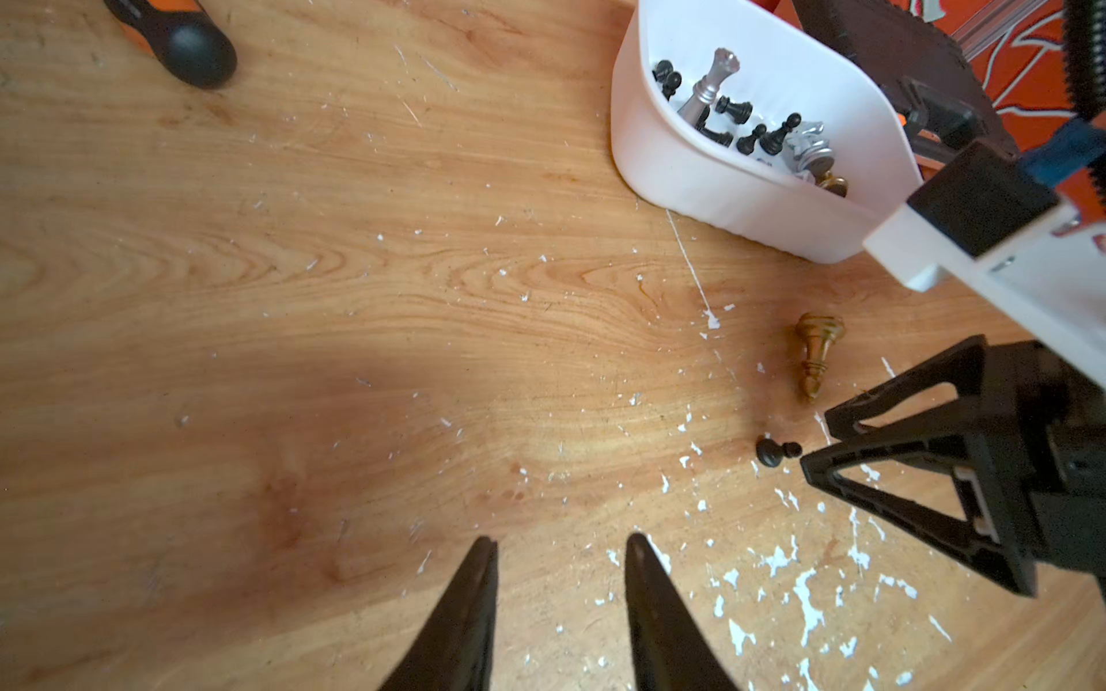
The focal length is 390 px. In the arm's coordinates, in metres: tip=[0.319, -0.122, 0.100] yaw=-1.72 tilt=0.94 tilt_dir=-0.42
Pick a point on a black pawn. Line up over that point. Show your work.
Black pawn: at (775, 451)
Going straight down, the gripper lands at: (490, 539)
Error right in the image ≈ 0.164 m
Error up in the image ≈ 0.042 m
Image right, in the arm's axes = (cos(yaw), sin(yaw)) = (cos(-1.72), sin(-1.72)) = (-0.149, -0.989)
Image up, in the arm's axes = (-sin(yaw), cos(yaw)) = (0.989, -0.149)
Move = error right × image right + error up × image up = 0.164 × (-0.149, -0.989) + 0.042 × (0.989, -0.149) = (0.017, -0.168) m
Goal = tip + move = (0.319, -0.122) + (0.017, -0.168) = (0.336, -0.290) m
Distance to move = √(0.017² + (-0.168)²) = 0.169 m
Lined up before the move (within 0.02 m)? 0.169 ≥ 0.02, so no
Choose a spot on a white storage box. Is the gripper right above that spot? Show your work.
White storage box: at (718, 186)
Going straight down, the gripper lands at: (490, 539)
Error right in the image ≈ 0.120 m
Error up in the image ≈ 0.186 m
Image right, in the arm's axes = (cos(yaw), sin(yaw)) = (cos(-1.72), sin(-1.72)) = (-0.149, -0.989)
Image up, in the arm's axes = (-sin(yaw), cos(yaw)) = (0.989, -0.149)
Move = error right × image right + error up × image up = 0.120 × (-0.149, -0.989) + 0.186 × (0.989, -0.149) = (0.166, -0.146) m
Goal = tip + move = (0.319, -0.122) + (0.166, -0.146) = (0.485, -0.268) m
Distance to move = √(0.166² + (-0.146)²) = 0.221 m
Lined up (within 0.02 m)? 0.221 ≥ 0.02, so no
